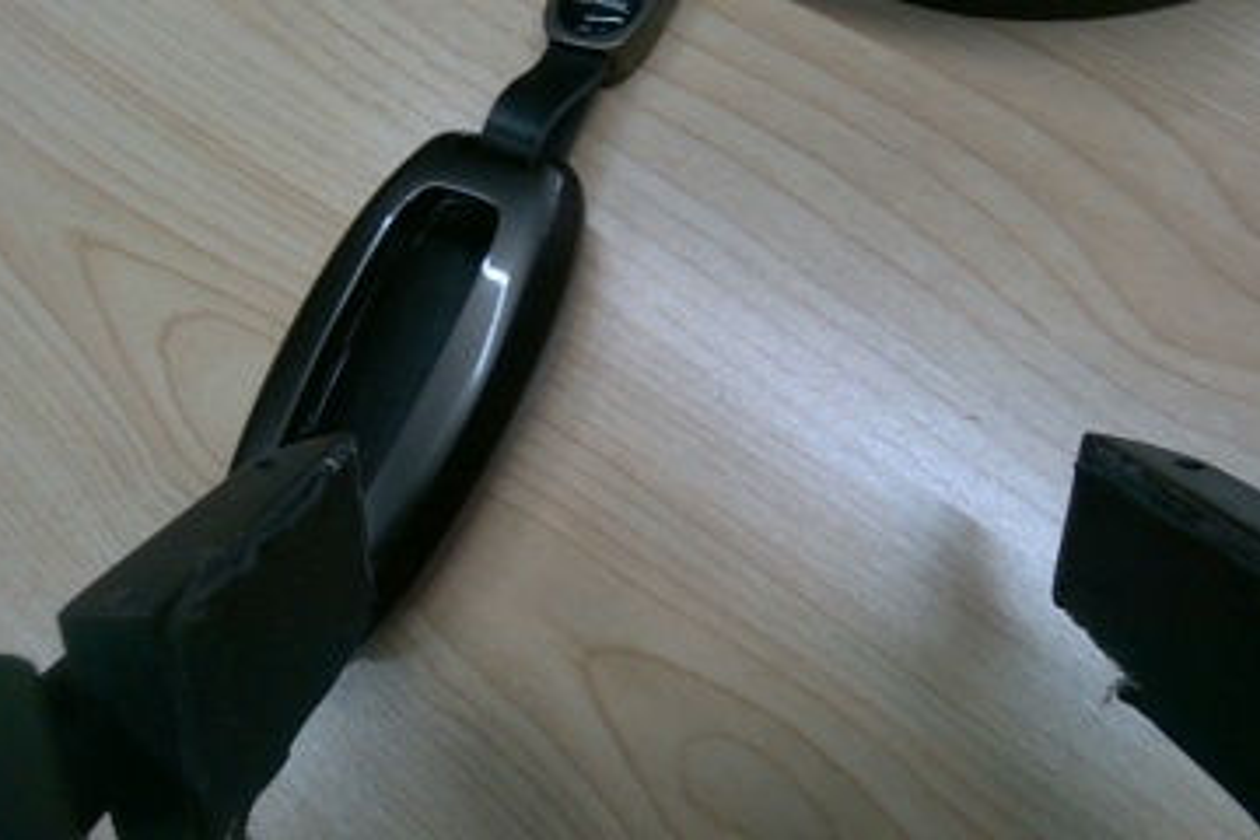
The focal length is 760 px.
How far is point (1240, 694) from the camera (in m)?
0.066
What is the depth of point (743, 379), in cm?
12.7
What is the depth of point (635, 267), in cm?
13.4
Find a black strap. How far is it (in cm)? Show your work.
Position in the image: (544, 103)
Edge pixels: (517, 84), (582, 118)
Apparent size = sqrt((582 - 517)^2 + (118 - 84)^2) = 73 px
Real size: about 1.2 cm
Depth = focal length * real size / apparent size = 760 * 1.2 / 73 = 12.5 cm
